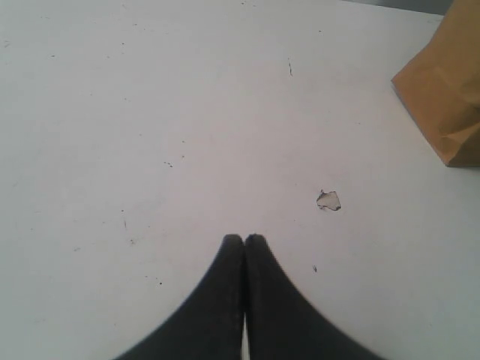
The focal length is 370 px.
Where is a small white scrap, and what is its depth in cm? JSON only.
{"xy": [327, 200], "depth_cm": 31.5}
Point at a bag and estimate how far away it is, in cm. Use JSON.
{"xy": [437, 86], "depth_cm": 36.5}
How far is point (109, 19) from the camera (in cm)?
49.6
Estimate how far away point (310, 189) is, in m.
0.322
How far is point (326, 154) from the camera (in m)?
0.358
